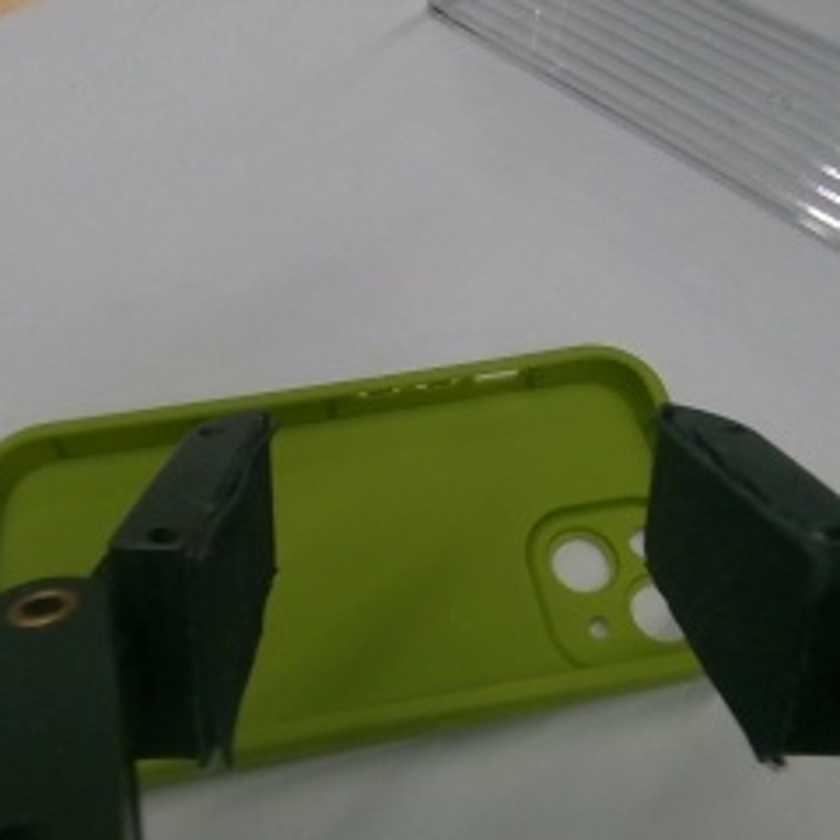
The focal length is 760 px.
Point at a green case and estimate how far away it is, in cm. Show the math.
Pixel: (460, 474)
Endpoints: (280, 394), (332, 747)
Apparent span = sqrt((332 - 280)^2 + (747 - 394)^2) = 357 px
Actual span ≈ 7.9 cm
Depth = focal length * actual span / apparent span = 760 * 7.9 / 357 = 16.8 cm
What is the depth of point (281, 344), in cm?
19.6
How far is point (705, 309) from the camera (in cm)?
20.3
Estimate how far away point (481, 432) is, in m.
0.18
